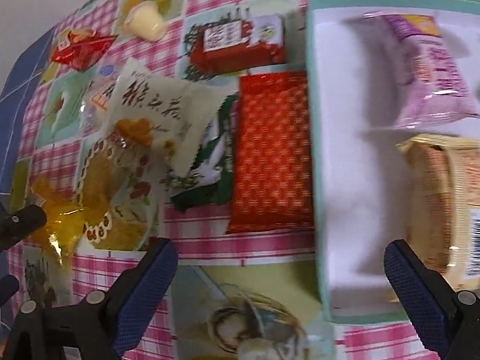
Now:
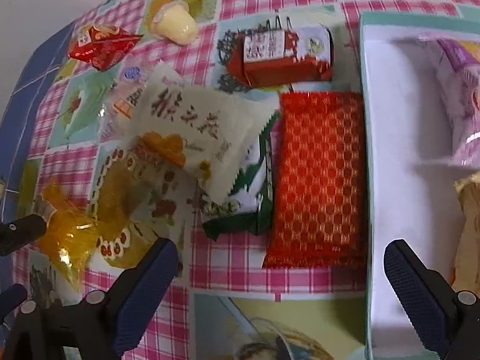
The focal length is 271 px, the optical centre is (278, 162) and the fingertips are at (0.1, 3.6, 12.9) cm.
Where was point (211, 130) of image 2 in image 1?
[174, 113]
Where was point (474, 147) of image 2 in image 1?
[418, 111]
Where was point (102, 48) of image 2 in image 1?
[80, 50]
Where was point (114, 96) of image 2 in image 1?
[91, 92]
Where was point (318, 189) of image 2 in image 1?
[272, 159]
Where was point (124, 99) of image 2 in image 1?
[100, 94]
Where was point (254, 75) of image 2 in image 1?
[215, 63]
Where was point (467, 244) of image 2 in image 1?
[417, 203]
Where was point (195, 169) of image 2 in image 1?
[161, 148]
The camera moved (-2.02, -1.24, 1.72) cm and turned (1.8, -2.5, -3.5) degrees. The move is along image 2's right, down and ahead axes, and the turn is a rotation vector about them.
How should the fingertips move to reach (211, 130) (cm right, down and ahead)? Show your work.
Match in image 1: (174, 113)
Lens distortion: too large to triangulate
Depth ≈ 15.4 cm
Right of the camera = (x − centre x) × depth ÷ focal length = (211 − 278) × 15.4 ÷ 271 = -3.8 cm
Down from the camera = (y − centre y) × depth ÷ focal length = (130 − 162) × 15.4 ÷ 271 = -1.8 cm
Offset = (right, down, depth) − fingertips = (-3.8, -1.8, 15.4) − (0.1, 3.6, 12.9) = (-3.9, -5.4, 2.5) cm
Between the fingers? no
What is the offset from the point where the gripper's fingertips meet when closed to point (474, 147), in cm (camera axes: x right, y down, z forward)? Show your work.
Match in image 1: (418, 111)
Lens distortion: too large to triangulate
Depth ≈ 12.6 cm
Right of the camera ≈ 11.3 cm
Down from the camera ≈ -0.9 cm
Offset = (right, down, depth) − fingertips = (11.3, -0.9, 12.6) − (0.1, 3.6, 12.9) = (11.2, -4.5, -0.3) cm
Between the fingers? no
